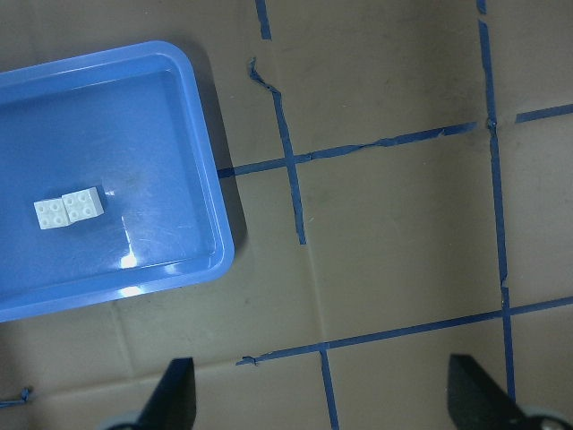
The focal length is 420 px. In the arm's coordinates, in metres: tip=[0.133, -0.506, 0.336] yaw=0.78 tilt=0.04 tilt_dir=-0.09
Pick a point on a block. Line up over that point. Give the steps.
Block: at (82, 203)
Spot straight below the gripper: (292, 224)
Offset right in the picture ≈ -0.236 m
Offset up in the picture ≈ 0.033 m
Picture right, in the arm's axes = (cos(yaw), sin(yaw)) = (cos(0.78), sin(0.78)) = (0.711, 0.703)
Picture up, in the arm's axes = (-sin(yaw), cos(yaw)) = (-0.703, 0.711)
Move = offset right × picture right + offset up × picture up = -0.236 × (0.711, 0.703) + 0.033 × (-0.703, 0.711) = (-0.191, -0.142) m
Goal = tip + move = (0.133, -0.506) + (-0.191, -0.142) = (-0.058, -0.648) m
Distance to move = √((-0.191)² + (-0.142)²) = 0.238 m
Lined up already (within 0.02 m)? 0.238 ≥ 0.02, so no
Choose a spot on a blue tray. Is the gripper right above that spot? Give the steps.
Blue tray: at (110, 121)
Spot straight below the gripper: (292, 224)
Offset right in the picture ≈ -0.202 m
Offset up in the picture ≈ 0.124 m
Picture right, in the arm's axes = (cos(yaw), sin(yaw)) = (cos(0.78), sin(0.78)) = (0.711, 0.703)
Picture up, in the arm's axes = (-sin(yaw), cos(yaw)) = (-0.703, 0.711)
Move = offset right × picture right + offset up × picture up = -0.202 × (0.711, 0.703) + 0.124 × (-0.703, 0.711) = (-0.231, -0.054) m
Goal = tip + move = (0.133, -0.506) + (-0.231, -0.054) = (-0.098, -0.560) m
Distance to move = √((-0.231)² + (-0.054)²) = 0.237 m
Lined up (within 0.02 m)? 0.237 ≥ 0.02, so no
